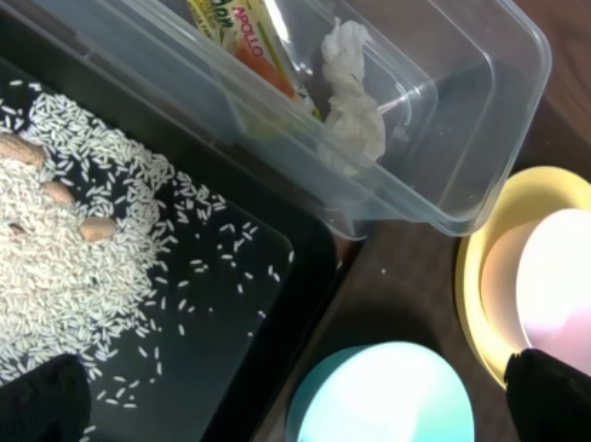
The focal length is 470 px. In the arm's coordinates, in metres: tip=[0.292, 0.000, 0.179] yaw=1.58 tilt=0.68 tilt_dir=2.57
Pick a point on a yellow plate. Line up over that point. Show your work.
Yellow plate: pixel (546, 190)
Going straight down, the gripper lands at: (159, 299)
Offset right in the picture ~ 0.296 m
Offset up in the picture ~ 0.081 m
Picture right, in the arm's axes = (cos(yaw), sin(yaw)) = (cos(1.58), sin(1.58)) = (-0.009, 1.000)
Picture up, in the arm's axes = (-sin(yaw), cos(yaw)) = (-1.000, -0.009)
Move = offset right * picture right + offset up * picture up = 0.296 * (-0.009, 1.000) + 0.081 * (-1.000, -0.009) = (-0.084, 0.295) m
New position = tip + move = (0.292, 0.000) + (-0.084, 0.295) = (0.208, 0.295) m
Distance to move = sqrt((-0.084)**2 + 0.295**2) = 0.307 m
Lined up to begin with (within 0.02 m)? 0.307 >= 0.02, so no
